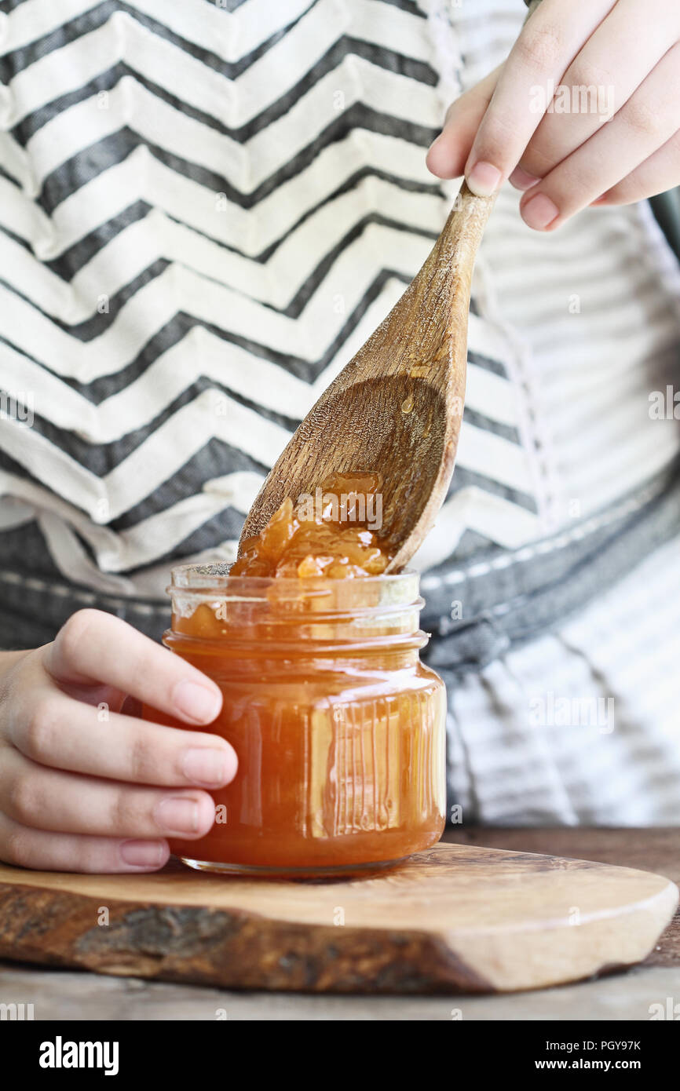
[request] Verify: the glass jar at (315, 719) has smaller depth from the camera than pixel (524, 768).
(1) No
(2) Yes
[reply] 2
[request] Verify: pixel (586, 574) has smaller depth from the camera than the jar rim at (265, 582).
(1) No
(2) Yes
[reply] 1
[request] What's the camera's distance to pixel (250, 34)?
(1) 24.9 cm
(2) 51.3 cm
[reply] 2
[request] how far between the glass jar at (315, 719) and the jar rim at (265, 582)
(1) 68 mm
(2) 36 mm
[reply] 2
